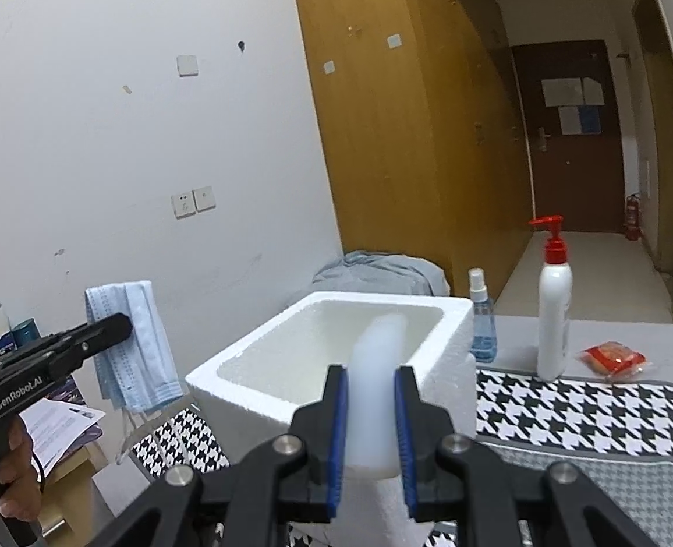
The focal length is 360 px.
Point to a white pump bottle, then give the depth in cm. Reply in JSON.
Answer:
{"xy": [553, 331], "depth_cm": 35.0}

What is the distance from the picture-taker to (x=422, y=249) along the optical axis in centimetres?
159.2

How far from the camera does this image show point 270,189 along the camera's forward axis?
4.854ft

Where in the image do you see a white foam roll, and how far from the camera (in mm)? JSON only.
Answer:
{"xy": [372, 401], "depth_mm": 113}

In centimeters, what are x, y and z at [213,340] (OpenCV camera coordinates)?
(-47.2, 25.1, 129.5)

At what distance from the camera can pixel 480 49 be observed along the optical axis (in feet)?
6.491

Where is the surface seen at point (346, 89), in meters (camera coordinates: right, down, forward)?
(0.032, -0.857, 1.510)

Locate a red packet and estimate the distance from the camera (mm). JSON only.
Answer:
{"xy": [614, 360], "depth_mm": 328}

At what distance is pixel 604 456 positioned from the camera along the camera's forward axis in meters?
0.237

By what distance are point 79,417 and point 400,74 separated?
1.569 meters

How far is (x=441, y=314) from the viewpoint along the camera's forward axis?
0.283 meters

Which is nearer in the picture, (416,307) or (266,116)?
(416,307)

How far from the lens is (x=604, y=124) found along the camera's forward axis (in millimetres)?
2569

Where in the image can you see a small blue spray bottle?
(480, 325)

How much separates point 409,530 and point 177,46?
1499mm

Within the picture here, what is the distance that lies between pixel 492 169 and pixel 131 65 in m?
2.066

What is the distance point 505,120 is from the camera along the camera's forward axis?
2.414 metres

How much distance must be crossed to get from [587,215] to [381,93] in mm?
2894

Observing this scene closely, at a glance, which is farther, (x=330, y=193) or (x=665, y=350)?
(x=330, y=193)

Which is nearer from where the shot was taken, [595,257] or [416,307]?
[416,307]

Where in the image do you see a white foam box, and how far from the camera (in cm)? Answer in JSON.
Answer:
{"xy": [428, 371], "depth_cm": 20.4}

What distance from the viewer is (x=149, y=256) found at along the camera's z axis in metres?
1.090
